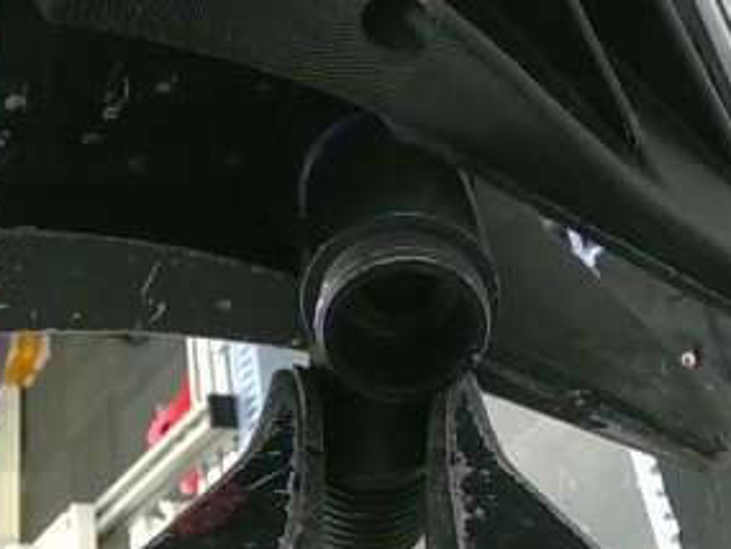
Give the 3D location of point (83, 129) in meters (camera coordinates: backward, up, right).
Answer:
(-0.133, 0.019, -0.037)

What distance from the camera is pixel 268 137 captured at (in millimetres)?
139

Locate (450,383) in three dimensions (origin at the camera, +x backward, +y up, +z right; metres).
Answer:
(-0.117, -0.013, 0.010)

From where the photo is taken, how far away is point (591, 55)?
15.1 cm

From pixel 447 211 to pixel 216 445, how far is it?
2.418 feet

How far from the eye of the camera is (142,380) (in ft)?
10.316

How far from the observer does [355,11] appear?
120 mm

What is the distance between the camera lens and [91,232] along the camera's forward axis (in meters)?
0.139

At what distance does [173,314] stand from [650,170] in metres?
0.074

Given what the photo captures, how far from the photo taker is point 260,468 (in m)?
0.102

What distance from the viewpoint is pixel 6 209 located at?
136 millimetres

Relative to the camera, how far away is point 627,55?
170mm

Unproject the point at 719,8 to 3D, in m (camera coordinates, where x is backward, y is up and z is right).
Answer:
(-0.471, 0.128, 0.170)

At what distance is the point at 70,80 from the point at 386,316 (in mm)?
51

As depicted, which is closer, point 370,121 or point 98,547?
point 370,121

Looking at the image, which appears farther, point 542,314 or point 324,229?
point 542,314

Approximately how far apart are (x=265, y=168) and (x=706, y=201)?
0.066m

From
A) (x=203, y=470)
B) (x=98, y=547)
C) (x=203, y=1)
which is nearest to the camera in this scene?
(x=203, y=1)

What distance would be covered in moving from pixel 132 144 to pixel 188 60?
15 mm

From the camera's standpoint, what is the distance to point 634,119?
153 millimetres

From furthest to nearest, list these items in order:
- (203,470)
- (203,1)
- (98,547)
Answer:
(98,547) → (203,470) → (203,1)

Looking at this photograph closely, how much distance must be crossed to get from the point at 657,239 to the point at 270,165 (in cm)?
5.5

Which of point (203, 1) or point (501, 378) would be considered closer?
point (203, 1)
